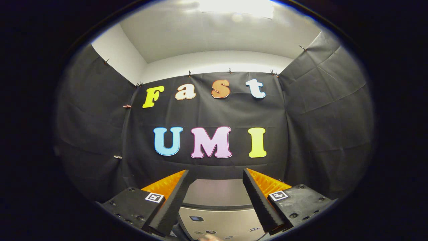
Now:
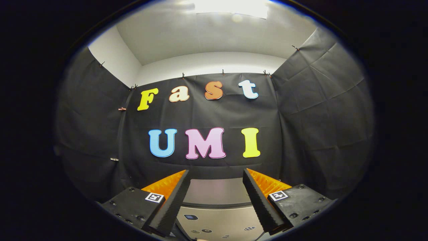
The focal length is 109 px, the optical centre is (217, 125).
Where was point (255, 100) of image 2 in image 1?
[262, 100]
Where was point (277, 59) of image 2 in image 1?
[284, 59]
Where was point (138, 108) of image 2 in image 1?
[143, 106]
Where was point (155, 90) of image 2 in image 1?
[161, 88]
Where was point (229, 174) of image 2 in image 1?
[235, 175]
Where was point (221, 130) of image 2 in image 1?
[228, 129]
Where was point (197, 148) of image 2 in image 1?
[203, 147]
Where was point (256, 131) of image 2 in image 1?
[263, 130]
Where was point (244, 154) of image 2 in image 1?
[251, 154]
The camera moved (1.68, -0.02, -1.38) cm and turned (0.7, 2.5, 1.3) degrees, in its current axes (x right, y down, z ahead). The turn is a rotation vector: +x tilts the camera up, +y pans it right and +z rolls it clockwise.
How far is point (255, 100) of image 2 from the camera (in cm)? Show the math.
Same point in image 1: (262, 100)
Lens distortion: too large to triangulate
Depth ~ 106.9 cm
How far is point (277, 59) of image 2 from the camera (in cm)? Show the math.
Same point in image 1: (284, 59)
Lens distortion: too large to triangulate
Depth ~ 200.4 cm
